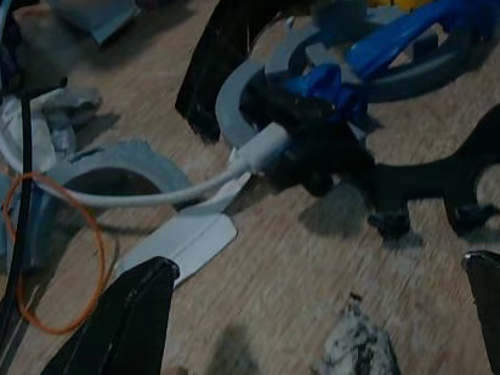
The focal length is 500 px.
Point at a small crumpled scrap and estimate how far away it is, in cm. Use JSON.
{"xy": [357, 351], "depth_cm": 12.7}
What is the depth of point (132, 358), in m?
0.08
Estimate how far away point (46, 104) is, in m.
0.20
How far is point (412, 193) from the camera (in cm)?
16.1
